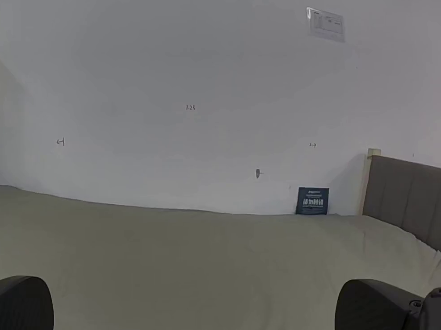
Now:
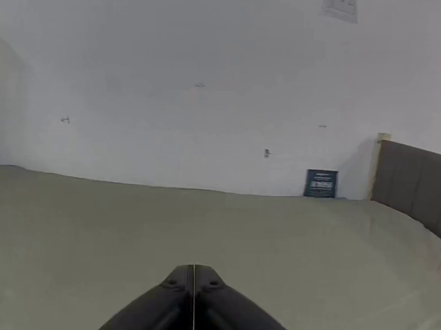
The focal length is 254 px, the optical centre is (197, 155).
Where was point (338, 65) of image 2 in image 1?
[326, 84]
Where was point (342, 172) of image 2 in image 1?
[334, 189]
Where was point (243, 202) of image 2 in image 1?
[235, 222]
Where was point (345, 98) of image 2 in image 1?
[334, 116]
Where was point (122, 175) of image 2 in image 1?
[116, 196]
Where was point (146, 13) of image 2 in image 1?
[138, 37]
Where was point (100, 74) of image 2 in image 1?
[94, 97]
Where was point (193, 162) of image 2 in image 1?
[185, 183]
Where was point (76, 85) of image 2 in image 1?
[70, 107]
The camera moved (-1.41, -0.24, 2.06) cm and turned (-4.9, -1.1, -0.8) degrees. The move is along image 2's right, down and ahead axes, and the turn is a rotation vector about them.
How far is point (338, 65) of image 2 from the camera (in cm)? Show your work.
In image 1: (326, 84)
Lens distortion: too large to triangulate
Depth by eye: about 106.0 cm
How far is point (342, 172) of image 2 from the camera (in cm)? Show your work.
In image 1: (334, 189)
Lens distortion: too large to triangulate
Depth by eye: about 115.5 cm
